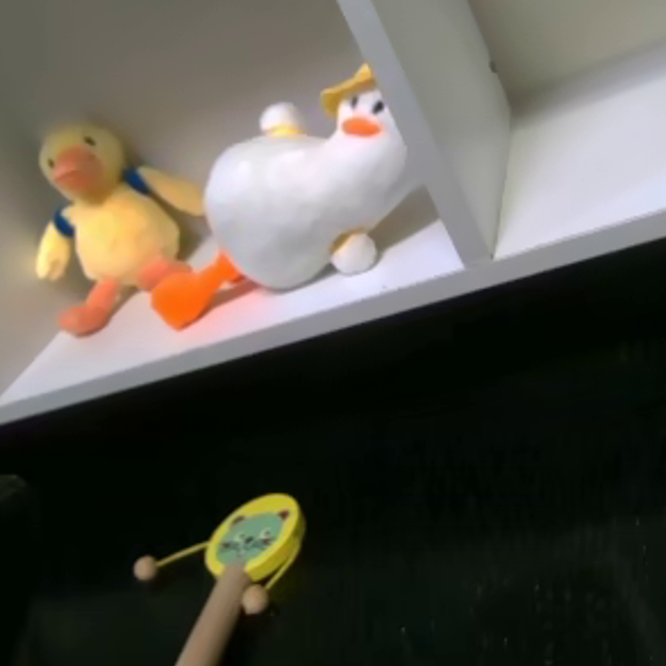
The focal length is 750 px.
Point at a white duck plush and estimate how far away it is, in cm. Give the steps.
Position in the image: (303, 192)
Opposite edges: (243, 141), (304, 280)
Apparent size = √((304 - 243)² + (280 - 141)²) = 152 px
Physical size ≈ 7.5 cm
Depth = focal length × physical size / apparent size = 750 × 7.5 / 152 = 37.0 cm
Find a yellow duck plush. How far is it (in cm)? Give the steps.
Position in the image: (121, 230)
Opposite edges: (47, 227), (179, 230)
Apparent size = √((179 - 47)² + (230 - 227)²) = 132 px
Physical size ≈ 8.8 cm
Depth = focal length × physical size / apparent size = 750 × 8.8 / 132 = 50.0 cm
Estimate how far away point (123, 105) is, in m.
0.496
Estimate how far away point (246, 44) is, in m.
0.460
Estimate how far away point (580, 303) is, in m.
0.413
